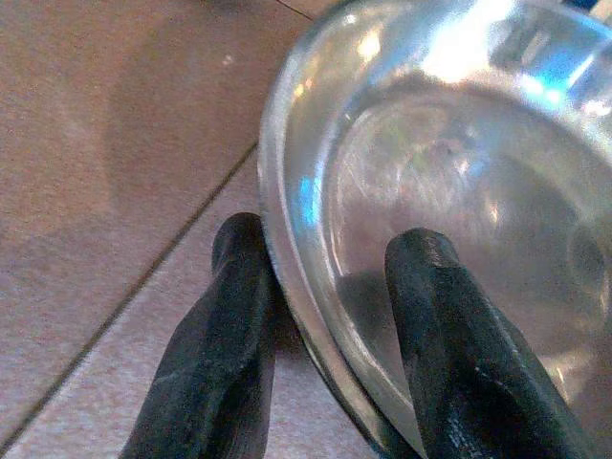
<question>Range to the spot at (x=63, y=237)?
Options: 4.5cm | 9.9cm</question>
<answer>9.9cm</answer>
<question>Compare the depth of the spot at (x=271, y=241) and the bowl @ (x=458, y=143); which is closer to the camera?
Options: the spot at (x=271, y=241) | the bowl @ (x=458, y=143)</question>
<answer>the spot at (x=271, y=241)</answer>
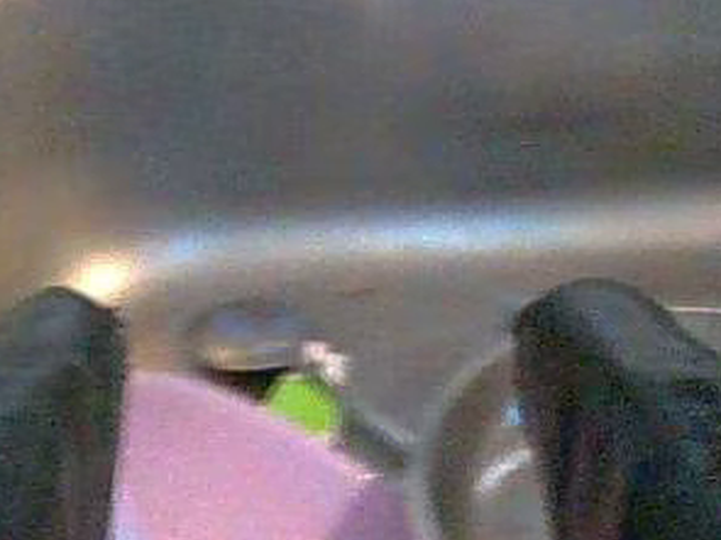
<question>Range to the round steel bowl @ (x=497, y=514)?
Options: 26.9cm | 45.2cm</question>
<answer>26.9cm</answer>
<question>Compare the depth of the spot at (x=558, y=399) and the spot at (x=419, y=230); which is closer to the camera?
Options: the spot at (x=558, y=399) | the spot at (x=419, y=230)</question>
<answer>the spot at (x=558, y=399)</answer>
